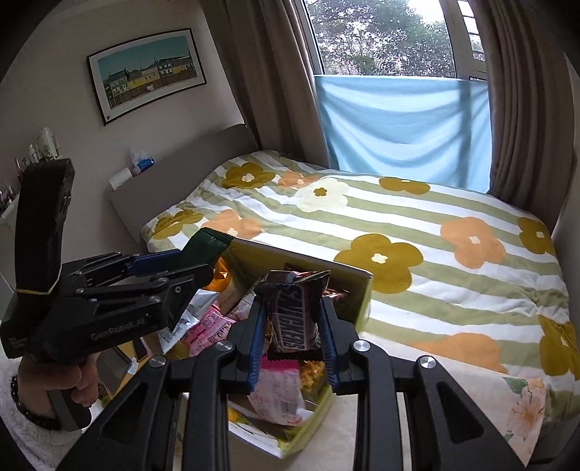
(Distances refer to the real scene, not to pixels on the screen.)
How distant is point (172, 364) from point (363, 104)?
1491 mm

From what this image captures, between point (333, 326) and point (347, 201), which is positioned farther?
point (347, 201)

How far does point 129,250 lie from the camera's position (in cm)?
107.3

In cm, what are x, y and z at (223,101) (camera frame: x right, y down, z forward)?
(-48.3, -106.2, 131.4)

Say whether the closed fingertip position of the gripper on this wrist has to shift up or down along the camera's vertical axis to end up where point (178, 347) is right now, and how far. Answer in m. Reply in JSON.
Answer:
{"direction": "down", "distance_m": 0.111}

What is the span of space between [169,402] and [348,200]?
1.026 meters

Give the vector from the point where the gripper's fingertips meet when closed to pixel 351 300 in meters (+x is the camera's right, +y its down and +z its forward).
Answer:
(0.085, 0.038, 0.172)

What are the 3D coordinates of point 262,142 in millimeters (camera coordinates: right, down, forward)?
(-202, -772, 1494)

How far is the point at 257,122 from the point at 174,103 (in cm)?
60.6

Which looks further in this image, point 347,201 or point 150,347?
point 347,201

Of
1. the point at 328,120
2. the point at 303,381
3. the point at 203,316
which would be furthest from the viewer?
the point at 328,120

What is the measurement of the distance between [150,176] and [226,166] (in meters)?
0.493

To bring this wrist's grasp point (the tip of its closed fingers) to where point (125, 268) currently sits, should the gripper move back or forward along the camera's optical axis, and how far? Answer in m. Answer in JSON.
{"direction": "forward", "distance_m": 0.023}

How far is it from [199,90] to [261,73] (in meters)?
0.433

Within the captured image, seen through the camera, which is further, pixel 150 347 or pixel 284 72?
pixel 284 72

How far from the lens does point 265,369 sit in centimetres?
23.3

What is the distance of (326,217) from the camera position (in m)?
0.945

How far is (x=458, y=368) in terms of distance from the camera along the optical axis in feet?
0.800

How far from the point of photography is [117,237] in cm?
99.1

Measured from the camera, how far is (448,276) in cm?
57.7

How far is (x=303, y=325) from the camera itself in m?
0.111

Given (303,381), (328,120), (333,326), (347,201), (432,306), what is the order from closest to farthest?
(333,326) < (303,381) < (432,306) < (347,201) < (328,120)

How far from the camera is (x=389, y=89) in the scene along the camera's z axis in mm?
958

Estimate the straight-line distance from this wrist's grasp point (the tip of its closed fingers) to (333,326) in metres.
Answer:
0.044

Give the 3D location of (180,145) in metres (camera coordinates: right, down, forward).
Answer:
(-0.698, -0.651, 1.182)

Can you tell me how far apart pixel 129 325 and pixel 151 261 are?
0.098m

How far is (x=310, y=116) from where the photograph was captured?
1242 millimetres
